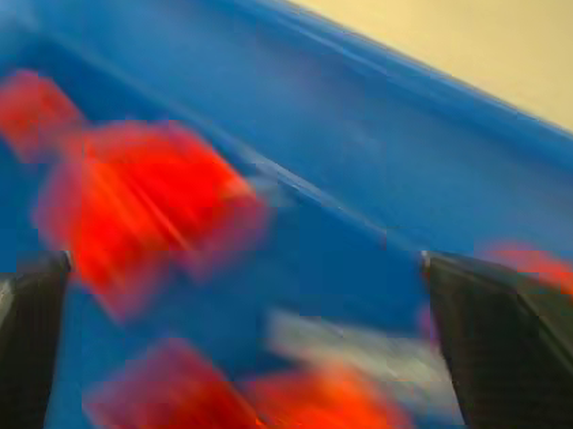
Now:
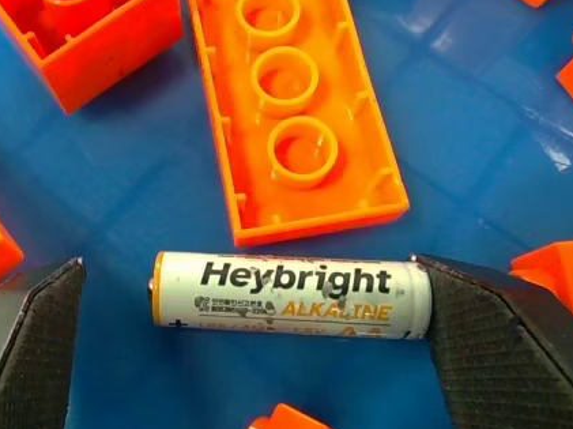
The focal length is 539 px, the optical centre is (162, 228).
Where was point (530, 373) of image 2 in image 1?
on the gripper
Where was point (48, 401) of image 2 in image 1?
on the gripper
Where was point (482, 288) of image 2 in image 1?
on the gripper
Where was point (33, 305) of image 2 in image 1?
on the gripper
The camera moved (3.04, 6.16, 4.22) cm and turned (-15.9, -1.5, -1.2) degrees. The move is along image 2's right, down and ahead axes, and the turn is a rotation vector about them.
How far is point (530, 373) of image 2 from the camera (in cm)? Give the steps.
Same point in image 1: it moves with the camera, so can't triangulate
Depth ≈ 6.6 cm
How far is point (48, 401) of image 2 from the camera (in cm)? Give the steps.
Same point in image 1: it moves with the camera, so can't triangulate
Depth ≈ 7.6 cm
